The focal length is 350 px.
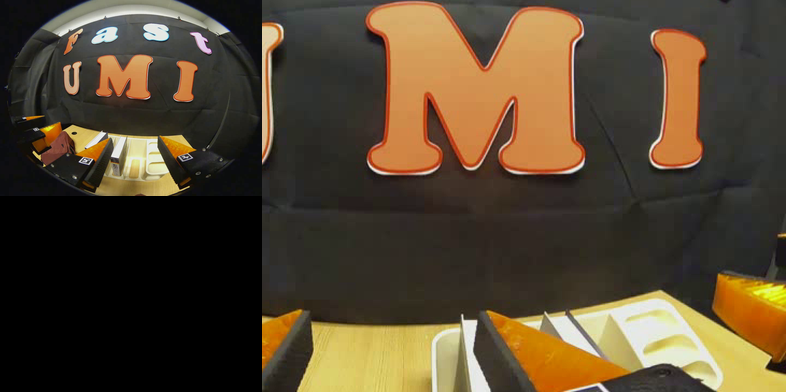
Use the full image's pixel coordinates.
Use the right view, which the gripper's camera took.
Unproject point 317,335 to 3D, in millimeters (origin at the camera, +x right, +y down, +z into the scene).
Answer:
(-385, 347, 564)

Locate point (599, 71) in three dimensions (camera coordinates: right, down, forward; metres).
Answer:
(0.149, -0.236, 0.569)

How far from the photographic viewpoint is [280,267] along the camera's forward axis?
0.521 m

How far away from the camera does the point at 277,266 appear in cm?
52.0

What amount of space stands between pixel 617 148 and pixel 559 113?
0.449ft

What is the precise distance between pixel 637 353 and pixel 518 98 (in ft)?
1.543

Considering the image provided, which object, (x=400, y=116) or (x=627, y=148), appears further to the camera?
(x=627, y=148)

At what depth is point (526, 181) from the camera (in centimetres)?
59.1

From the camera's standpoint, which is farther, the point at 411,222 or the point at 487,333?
the point at 411,222

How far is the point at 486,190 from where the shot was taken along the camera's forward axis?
0.572m

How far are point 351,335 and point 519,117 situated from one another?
0.580m

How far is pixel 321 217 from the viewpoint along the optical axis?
19.94 inches

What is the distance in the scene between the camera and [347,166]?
494 millimetres

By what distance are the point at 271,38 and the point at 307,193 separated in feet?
1.049

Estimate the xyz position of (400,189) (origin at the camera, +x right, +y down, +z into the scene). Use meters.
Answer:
(-0.198, -0.011, 0.528)

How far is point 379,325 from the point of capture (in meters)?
0.646

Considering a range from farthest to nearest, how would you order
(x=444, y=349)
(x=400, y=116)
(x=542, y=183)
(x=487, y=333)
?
(x=542, y=183) > (x=400, y=116) > (x=444, y=349) > (x=487, y=333)

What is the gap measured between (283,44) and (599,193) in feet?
2.096

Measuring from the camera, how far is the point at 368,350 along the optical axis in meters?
0.558

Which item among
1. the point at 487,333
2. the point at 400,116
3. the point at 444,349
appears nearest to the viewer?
the point at 487,333

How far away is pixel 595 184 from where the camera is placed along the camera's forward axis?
2.108ft

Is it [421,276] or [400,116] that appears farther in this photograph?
[421,276]

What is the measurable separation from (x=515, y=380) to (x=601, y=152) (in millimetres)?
566
